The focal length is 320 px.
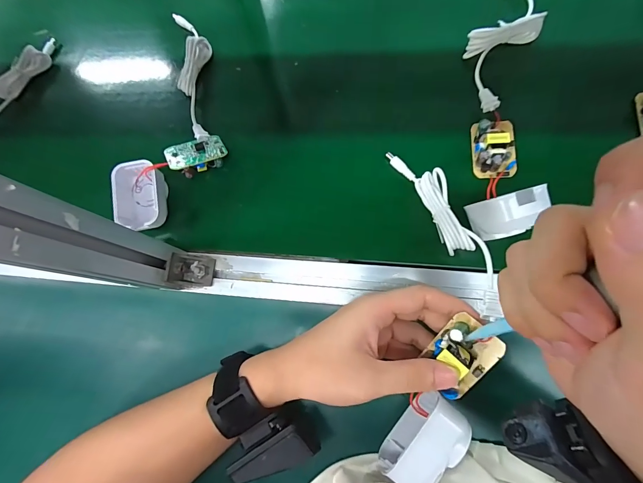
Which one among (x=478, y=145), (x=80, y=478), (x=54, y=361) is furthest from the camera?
(x=54, y=361)

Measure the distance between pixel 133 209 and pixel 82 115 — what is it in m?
0.34

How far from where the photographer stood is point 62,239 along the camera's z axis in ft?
0.65

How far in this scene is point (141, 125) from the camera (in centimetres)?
65.3

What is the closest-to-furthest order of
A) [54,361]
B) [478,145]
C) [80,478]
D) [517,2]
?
[80,478], [478,145], [517,2], [54,361]

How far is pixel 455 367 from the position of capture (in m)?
0.22

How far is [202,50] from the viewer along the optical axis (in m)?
0.39

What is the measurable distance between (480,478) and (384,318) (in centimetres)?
12.7

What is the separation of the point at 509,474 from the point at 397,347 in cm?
11.1

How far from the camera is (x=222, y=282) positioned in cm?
32.3

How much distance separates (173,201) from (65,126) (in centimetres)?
33.1

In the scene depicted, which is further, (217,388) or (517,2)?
(517,2)

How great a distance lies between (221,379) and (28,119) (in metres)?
0.49

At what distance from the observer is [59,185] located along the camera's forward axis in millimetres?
547

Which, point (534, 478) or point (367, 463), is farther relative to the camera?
point (367, 463)

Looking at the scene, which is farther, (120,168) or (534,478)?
(120,168)

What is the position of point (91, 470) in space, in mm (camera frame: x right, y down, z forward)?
(-165, 164, 229)

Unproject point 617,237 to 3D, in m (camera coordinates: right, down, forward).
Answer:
(0.082, -0.001, 0.089)

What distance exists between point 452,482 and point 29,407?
1.699ft

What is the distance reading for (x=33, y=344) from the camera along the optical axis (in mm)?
404

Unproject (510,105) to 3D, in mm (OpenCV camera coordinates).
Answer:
(226, -162, 377)

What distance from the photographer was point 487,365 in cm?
22.2

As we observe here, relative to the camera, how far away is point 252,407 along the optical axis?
0.773 feet
